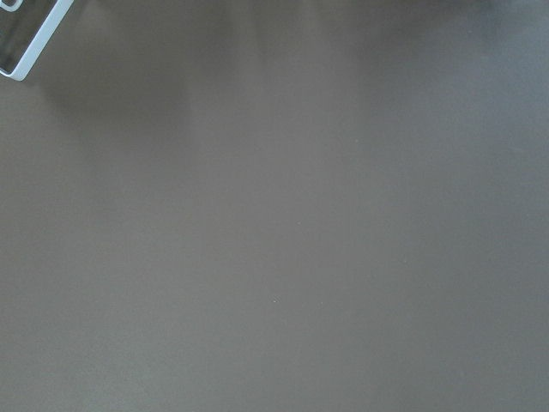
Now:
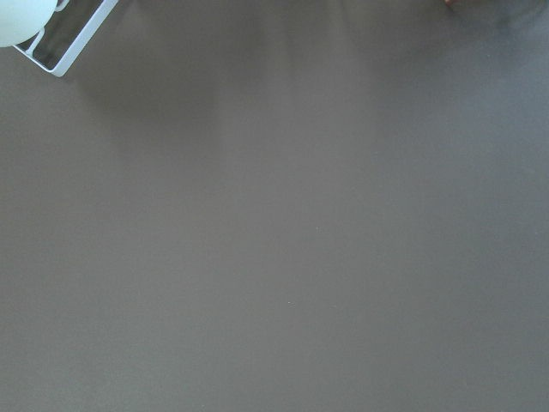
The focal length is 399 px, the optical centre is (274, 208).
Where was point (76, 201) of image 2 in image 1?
[47, 209]
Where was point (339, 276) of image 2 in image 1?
[325, 272]
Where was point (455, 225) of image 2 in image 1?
[444, 211]
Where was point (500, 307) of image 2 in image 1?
[494, 294]
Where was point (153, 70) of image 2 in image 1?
[118, 67]
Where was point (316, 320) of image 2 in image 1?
[305, 318]
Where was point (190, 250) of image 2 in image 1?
[169, 253]
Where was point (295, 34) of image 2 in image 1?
[264, 20]
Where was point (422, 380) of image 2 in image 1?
[417, 373]
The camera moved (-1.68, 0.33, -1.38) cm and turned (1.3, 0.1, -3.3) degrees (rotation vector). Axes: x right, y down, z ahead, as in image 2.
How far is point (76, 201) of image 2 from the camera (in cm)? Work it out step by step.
Same point in image 1: (47, 209)
Lens distortion: small
Corrected for the turn = (47, 209) rotated by (-1.3, -0.1, 3.3) degrees = (46, 205)
Shift in x = 46 - 76 = -30 px
Pixels from centre = 46 - 274 = -228 px
Depth = (focal length × move right - pixels from centre × move ahead) / shift = (399 × (-1.68) - (-228) × (-1.38)) / (-30) = (-670.32 - 314.64) / (-30) = -984.96 / (-30) = 32.8 cm
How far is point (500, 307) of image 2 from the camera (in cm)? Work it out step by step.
Same point in image 1: (494, 294)
Lens distortion: small
Corrected for the turn = (494, 294) rotated by (-1.3, -0.1, 3.3) degrees = (489, 316)
Shift in x = 489 - 500 = -11 px
Pixels from centre = 489 - 274 = 215 px
Depth = (focal length × move right - pixels from centre × move ahead) / shift = (399 × (-1.68) - 215 × (-1.38)) / (-11) = (-670.32 - (-296.7)) / (-11) = -373.62 / (-11) = 34.0 cm
